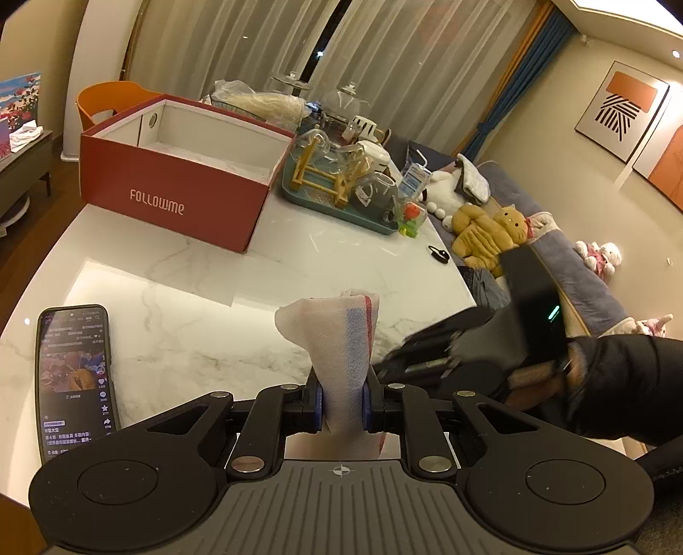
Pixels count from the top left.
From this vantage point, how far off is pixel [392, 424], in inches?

about 3.8 inches

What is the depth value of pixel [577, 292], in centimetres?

about 127.6 centimetres

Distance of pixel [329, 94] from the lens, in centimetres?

about 100.3 centimetres

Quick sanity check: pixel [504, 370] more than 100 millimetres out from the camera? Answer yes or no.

yes

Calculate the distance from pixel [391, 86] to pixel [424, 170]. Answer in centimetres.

about 164.7 centimetres

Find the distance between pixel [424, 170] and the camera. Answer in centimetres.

about 76.3 centimetres

